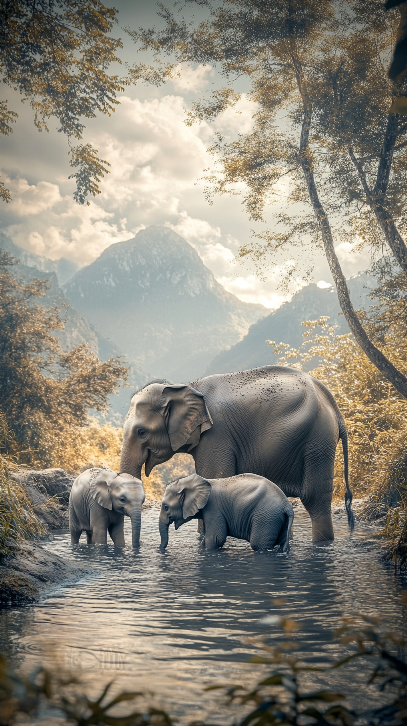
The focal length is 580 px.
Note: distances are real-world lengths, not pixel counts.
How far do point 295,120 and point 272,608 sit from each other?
47.5 ft

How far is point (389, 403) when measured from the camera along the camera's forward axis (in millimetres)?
13523

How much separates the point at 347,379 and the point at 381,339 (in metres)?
2.07

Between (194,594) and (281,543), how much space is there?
251 cm

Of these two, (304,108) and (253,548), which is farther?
(304,108)

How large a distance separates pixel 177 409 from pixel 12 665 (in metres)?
5.10

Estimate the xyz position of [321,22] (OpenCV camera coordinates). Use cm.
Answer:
(304, -878, 1498)

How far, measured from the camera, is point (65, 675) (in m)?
2.04

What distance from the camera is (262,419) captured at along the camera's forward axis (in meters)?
8.06

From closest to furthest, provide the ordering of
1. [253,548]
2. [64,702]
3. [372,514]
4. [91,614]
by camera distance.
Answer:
1. [64,702]
2. [91,614]
3. [253,548]
4. [372,514]

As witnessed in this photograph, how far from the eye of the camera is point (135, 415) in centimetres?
838

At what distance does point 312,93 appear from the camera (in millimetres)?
14922

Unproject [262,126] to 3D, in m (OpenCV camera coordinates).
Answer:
(1.64, -6.57, 16.16)

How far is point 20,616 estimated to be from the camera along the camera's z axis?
14.5 feet

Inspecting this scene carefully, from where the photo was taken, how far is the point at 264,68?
1609 cm

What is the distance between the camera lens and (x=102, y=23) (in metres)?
12.9

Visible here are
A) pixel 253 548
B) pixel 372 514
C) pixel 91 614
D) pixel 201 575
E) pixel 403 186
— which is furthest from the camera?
pixel 403 186

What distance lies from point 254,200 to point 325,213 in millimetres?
2359

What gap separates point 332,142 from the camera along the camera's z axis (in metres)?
15.0

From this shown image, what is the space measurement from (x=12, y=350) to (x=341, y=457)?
10.7m

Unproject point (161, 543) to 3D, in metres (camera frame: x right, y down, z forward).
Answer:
(-0.55, 2.38, 7.64)

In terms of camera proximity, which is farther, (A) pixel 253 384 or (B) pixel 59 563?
(A) pixel 253 384

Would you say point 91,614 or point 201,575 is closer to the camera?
point 91,614
